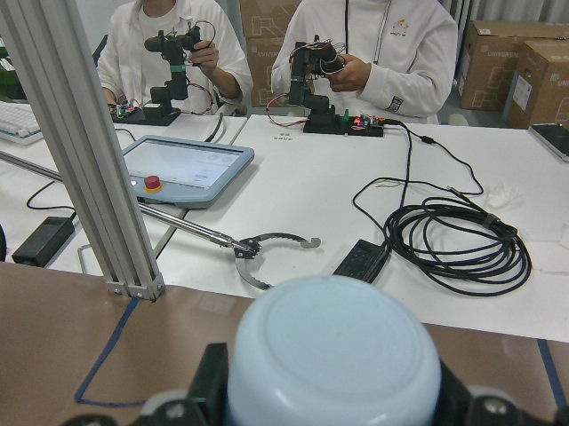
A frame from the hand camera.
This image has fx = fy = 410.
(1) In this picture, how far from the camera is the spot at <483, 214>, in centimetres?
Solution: 73.4 cm.
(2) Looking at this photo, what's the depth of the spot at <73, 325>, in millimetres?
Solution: 499 mm.
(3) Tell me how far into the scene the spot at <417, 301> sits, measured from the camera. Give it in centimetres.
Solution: 60.5 cm.
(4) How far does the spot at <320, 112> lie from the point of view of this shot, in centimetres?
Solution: 103.3 cm.
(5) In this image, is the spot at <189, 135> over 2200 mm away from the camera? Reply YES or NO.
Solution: NO.
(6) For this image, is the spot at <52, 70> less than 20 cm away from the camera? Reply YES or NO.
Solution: NO.
